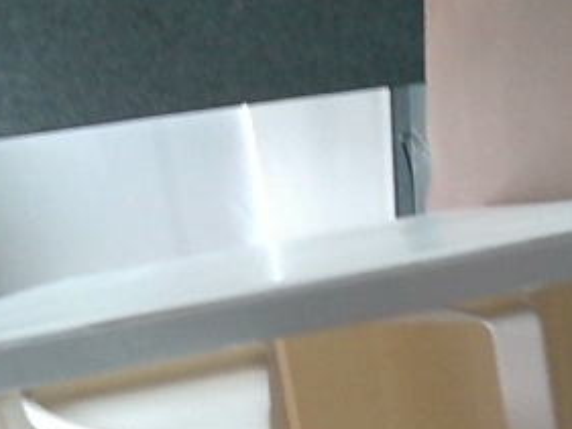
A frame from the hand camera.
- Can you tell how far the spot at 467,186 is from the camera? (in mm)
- 555 mm
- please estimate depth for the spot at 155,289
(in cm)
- 24.9 cm
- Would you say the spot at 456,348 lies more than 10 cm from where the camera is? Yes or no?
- yes
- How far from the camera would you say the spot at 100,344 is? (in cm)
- 17.7 cm
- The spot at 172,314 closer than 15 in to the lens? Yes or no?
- yes
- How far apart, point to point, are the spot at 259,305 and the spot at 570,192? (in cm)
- 24.7 cm
